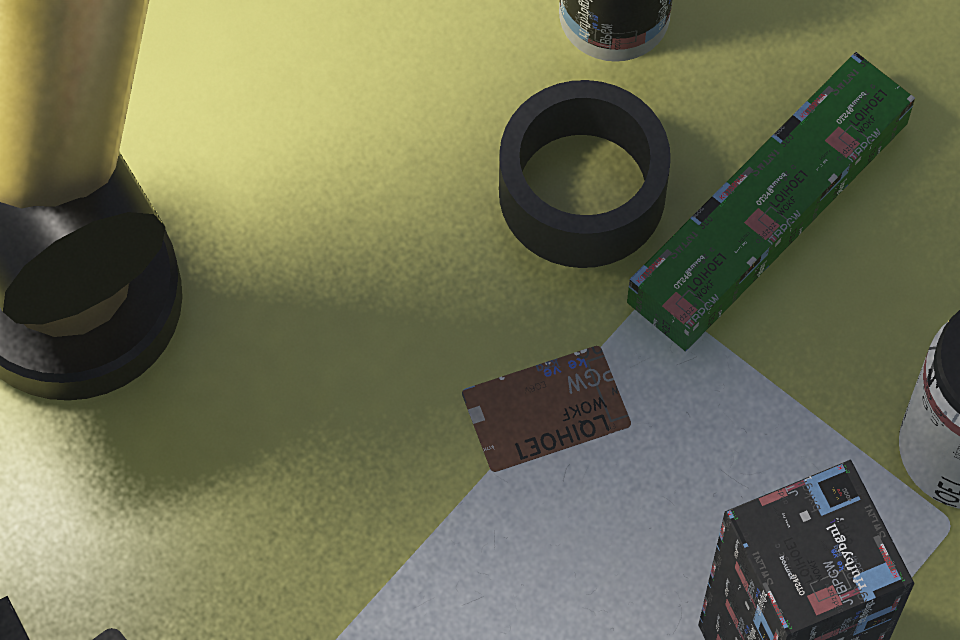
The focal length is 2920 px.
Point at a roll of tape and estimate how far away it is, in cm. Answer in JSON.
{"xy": [589, 118], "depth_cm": 173.2}
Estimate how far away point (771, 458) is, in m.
1.670
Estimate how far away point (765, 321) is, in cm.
170.5
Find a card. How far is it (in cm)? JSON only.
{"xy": [546, 408], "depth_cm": 168.2}
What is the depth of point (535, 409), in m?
1.681
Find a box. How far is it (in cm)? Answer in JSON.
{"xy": [769, 201], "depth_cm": 169.5}
